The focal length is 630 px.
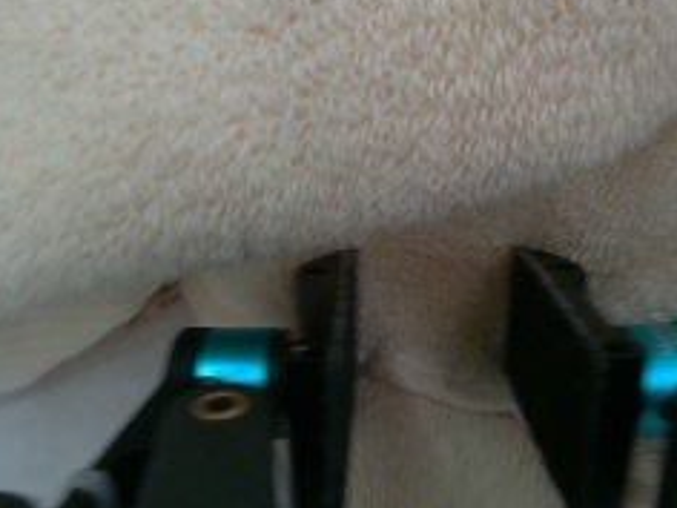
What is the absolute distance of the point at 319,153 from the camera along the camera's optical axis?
0.294 feet

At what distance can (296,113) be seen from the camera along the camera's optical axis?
8.9 centimetres

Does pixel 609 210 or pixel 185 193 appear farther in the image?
pixel 609 210

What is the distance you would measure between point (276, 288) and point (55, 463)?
49 millimetres

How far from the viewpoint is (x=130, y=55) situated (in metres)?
0.089

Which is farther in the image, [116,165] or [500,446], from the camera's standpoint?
[500,446]

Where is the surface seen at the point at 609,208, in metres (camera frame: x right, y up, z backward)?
(0.048, 0.008, -0.109)

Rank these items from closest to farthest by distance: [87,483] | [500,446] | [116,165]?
[87,483]
[116,165]
[500,446]

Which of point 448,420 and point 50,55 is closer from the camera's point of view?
point 50,55

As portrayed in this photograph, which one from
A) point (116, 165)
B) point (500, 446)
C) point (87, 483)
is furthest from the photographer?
point (500, 446)

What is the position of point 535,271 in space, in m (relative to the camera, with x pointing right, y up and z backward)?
(0.034, -0.003, -0.107)

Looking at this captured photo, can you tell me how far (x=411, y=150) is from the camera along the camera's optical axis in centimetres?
9.0

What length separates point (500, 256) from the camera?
0.404 feet

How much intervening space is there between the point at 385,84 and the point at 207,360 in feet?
0.148

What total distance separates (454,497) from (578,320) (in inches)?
1.56

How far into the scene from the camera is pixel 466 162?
0.091 meters

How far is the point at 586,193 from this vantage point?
0.361 ft

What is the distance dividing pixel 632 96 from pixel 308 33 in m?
0.047

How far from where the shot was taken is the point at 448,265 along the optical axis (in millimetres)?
125

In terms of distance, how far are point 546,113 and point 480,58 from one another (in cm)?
1.2

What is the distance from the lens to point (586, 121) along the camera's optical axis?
9.0cm

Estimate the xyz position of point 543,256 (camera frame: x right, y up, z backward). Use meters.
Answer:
(0.038, -0.001, -0.114)
